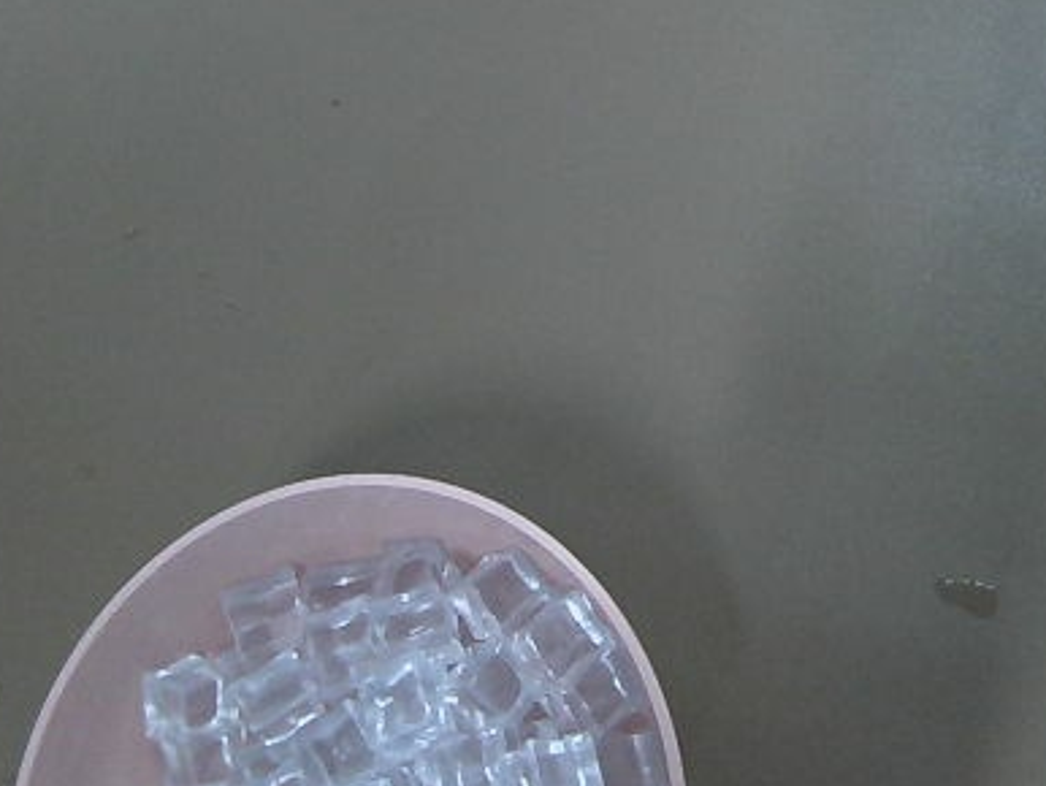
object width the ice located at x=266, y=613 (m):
0.024
